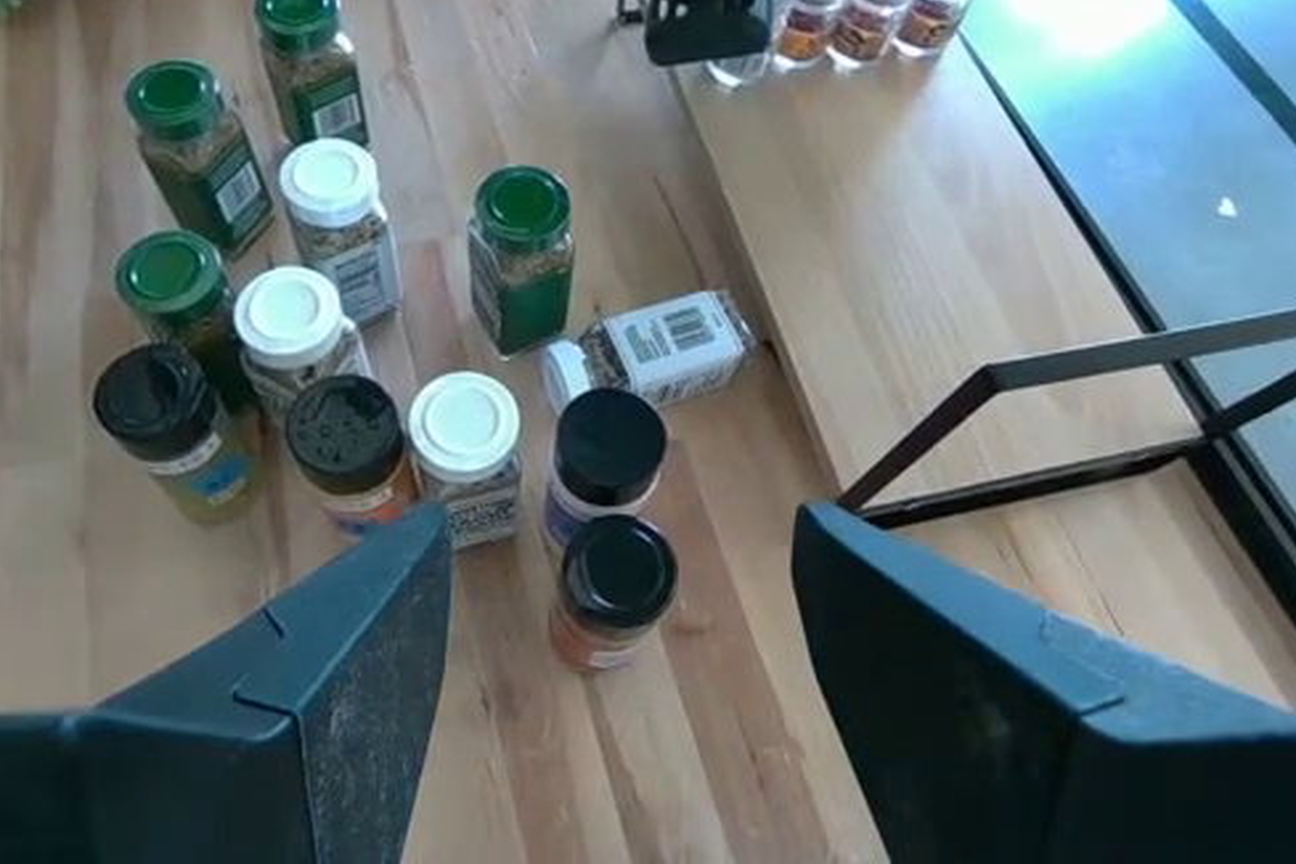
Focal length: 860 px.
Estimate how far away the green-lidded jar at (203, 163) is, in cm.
46.5
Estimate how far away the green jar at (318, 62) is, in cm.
46.9
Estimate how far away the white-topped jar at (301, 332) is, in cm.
36.6
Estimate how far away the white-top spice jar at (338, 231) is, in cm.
41.6
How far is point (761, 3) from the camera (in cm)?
38.1
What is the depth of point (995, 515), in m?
0.456
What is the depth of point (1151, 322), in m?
0.488
